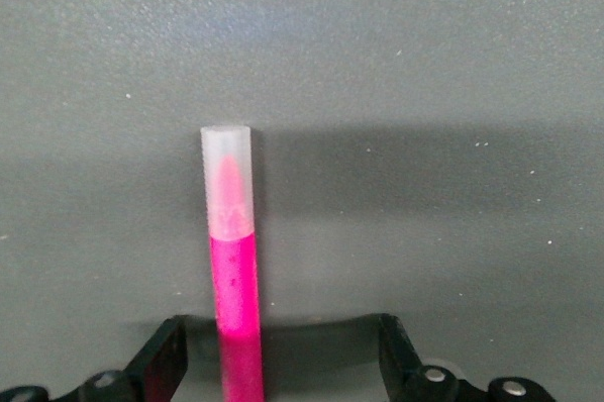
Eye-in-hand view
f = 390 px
In order to align with the pink marker at pixel x=225, y=144, should the arm translate left or right?
Answer:
left
Does the hand have to go higher or lower in its camera image to point at the pink marker at pixel x=225, y=144?
Answer:
up
